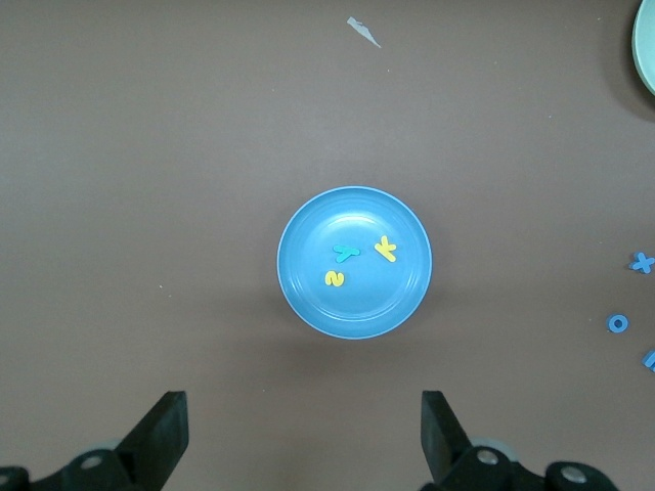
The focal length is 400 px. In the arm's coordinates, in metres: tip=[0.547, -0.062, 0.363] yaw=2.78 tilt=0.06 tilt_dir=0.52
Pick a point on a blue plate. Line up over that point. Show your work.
Blue plate: at (358, 308)
Spot straight below the gripper: (332, 261)
Gap right in the image ≈ 0.034 m
Gap up in the image ≈ -0.063 m
Image right, in the arm's axes = (cos(yaw), sin(yaw)) = (cos(2.78), sin(2.78)) = (-0.935, 0.354)
Image up, in the arm's axes = (-sin(yaw), cos(yaw)) = (-0.354, -0.935)
Move = gap right · image right + gap up · image up = 0.034 · (-0.935, 0.354) + (-0.063) · (-0.354, -0.935) = (-0.009, 0.071) m
New position = tip + move = (0.547, -0.062) + (-0.009, 0.071) = (0.538, 0.009) m
Distance to move = √((-0.009)² + 0.071²) = 0.072 m
Already lined up (within 0.02 m)? 0.072 ≥ 0.02, so no
